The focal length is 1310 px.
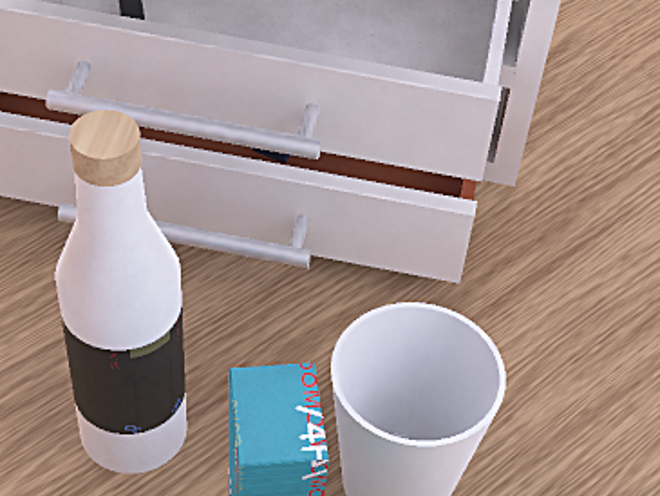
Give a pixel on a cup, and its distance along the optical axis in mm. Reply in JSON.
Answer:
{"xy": [411, 397], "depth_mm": 726}

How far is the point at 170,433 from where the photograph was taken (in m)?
0.71

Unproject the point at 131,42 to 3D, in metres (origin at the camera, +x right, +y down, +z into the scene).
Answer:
(-0.108, -0.111, 0.720)

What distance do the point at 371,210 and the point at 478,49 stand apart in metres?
0.13

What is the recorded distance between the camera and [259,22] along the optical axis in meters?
0.82

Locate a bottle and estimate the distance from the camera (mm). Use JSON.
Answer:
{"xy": [120, 305], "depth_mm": 616}

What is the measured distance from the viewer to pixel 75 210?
2.541ft

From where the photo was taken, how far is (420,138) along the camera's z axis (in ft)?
2.39

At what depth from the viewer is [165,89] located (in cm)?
74.1

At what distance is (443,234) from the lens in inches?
30.48

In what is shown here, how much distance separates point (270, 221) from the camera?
796 millimetres

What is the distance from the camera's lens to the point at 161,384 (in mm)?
673

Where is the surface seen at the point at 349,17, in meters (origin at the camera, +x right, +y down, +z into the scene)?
(0.013, -0.145, 0.830)

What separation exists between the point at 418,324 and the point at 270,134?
0.13 metres
